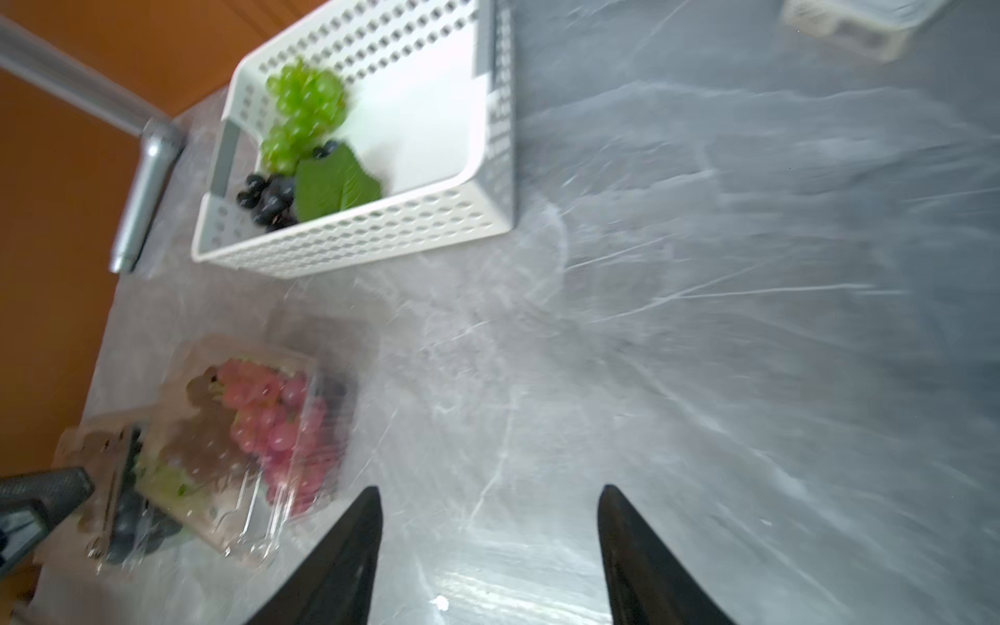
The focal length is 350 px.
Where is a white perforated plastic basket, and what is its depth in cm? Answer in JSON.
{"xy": [422, 57], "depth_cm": 35.1}
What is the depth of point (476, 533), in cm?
23.6
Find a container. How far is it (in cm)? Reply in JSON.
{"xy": [237, 461], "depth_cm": 27.3}
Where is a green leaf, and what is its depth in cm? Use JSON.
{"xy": [335, 185], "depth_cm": 29.0}
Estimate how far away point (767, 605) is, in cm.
16.9
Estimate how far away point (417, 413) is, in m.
0.28
